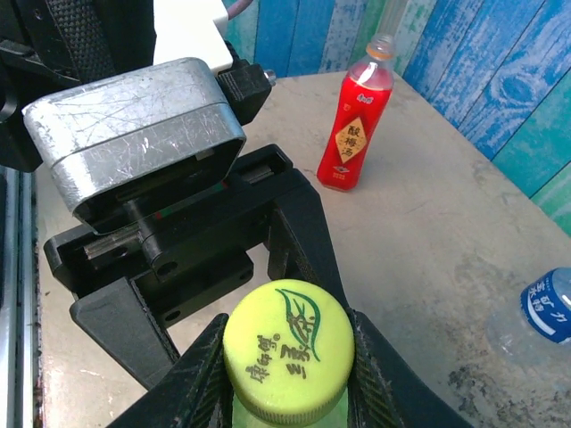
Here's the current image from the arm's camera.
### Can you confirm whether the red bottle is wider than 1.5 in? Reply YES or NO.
YES

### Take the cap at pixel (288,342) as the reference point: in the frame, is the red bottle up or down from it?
up

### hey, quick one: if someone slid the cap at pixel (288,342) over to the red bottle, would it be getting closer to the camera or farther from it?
farther

